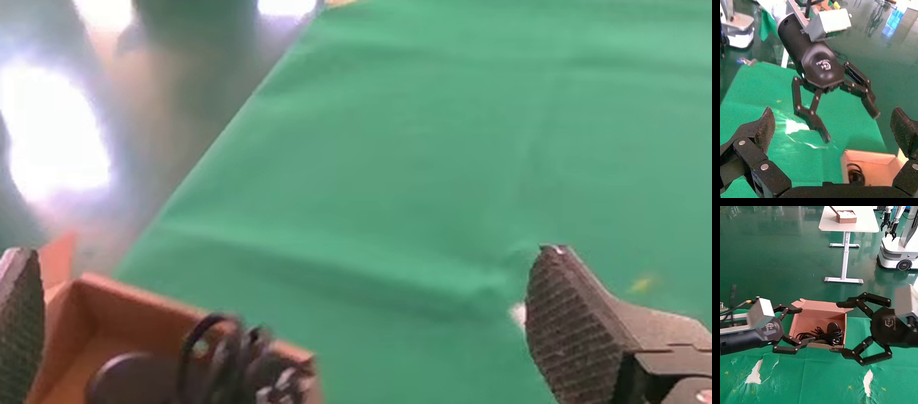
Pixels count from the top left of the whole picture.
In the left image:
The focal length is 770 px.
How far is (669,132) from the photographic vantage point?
2.033 ft

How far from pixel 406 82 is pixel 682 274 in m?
0.29

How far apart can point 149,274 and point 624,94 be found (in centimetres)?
40.8

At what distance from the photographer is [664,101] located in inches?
25.52

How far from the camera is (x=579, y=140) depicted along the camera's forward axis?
0.63m

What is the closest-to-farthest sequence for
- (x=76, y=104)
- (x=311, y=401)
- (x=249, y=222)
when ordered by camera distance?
(x=311, y=401) < (x=249, y=222) < (x=76, y=104)

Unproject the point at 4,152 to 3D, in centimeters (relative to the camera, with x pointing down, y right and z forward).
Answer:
(-15.8, -110.5, 228.7)

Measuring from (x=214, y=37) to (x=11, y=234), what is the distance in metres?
1.03

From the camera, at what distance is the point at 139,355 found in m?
0.50

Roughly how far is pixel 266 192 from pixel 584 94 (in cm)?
27.4

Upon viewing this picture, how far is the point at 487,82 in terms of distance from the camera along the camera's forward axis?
0.70 m

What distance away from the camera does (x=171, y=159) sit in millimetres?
2170

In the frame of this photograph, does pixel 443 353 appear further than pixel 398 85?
No

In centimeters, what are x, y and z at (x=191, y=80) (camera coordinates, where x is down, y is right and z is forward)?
(-39.8, -54.2, 247.7)

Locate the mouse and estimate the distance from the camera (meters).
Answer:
[124, 394], 0.470 meters

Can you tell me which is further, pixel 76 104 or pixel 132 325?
pixel 76 104

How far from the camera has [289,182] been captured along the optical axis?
2.059ft

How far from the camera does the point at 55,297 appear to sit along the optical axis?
0.50 meters
